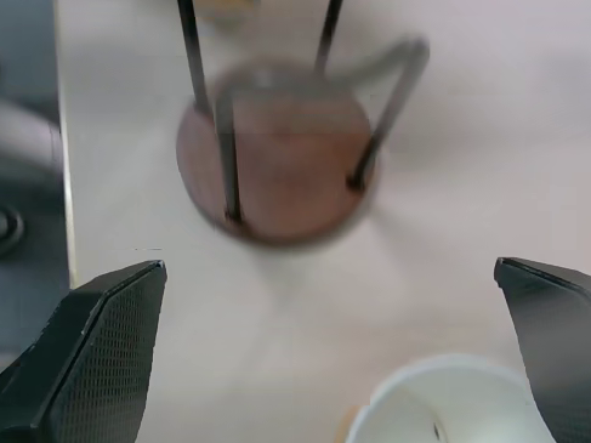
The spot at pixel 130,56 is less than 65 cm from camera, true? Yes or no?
Yes.
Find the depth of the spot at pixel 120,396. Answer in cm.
7.5
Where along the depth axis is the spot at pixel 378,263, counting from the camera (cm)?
24.6
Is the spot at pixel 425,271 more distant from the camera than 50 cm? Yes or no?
No.
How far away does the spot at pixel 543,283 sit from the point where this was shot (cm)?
8.6
